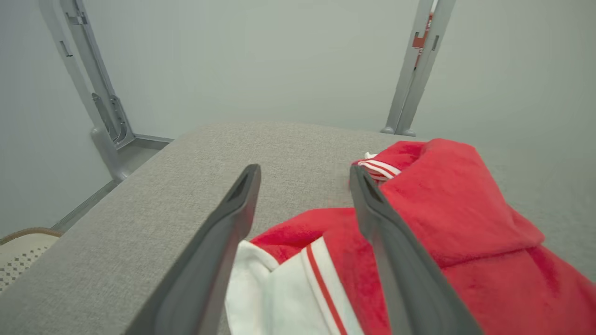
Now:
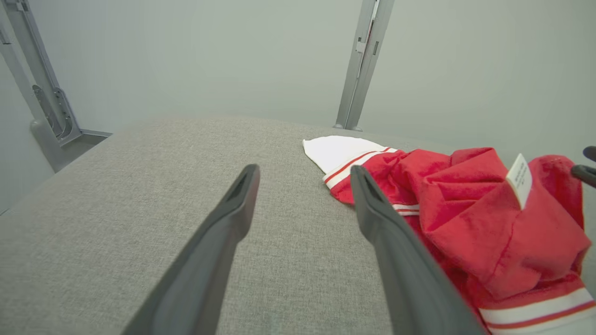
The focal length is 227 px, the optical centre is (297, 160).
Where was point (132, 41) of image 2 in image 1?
[181, 48]
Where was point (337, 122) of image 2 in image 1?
[387, 125]
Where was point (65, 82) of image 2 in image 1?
[120, 90]
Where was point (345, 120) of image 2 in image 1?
[396, 123]
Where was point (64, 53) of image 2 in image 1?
[119, 62]
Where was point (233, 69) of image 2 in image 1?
[278, 73]
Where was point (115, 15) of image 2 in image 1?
[165, 24]
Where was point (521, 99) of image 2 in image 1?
out of view
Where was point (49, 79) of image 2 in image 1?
[106, 87]
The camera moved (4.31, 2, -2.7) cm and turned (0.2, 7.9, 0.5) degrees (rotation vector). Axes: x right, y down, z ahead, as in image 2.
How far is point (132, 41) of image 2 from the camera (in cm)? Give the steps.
Match in image 1: (181, 48)
Lens distortion: small
With the camera's turn undone = (181, 48) rotated by (-0.2, -7.9, -0.5) degrees = (137, 41)
Parallax in x = 137 − 132 = 5 px, too small to triangulate
Depth ≈ 66.0 cm
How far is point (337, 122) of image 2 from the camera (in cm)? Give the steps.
Match in image 1: (387, 125)
Lens distortion: small
With the camera's turn undone = (387, 125) rotated by (-0.2, -7.9, -0.5) degrees = (352, 127)
Parallax in x = 352 − 337 = 15 px
Pixels from centre = 352 − 297 = 55 px
Depth = (focal length × move right − pixels from centre × move ahead) / parallax = (227 × 4.31 − 55 × (-2.7)) / 15 = (978.37 − (-148.5)) / 15 = 1126.87 / 15 = 75.1 cm
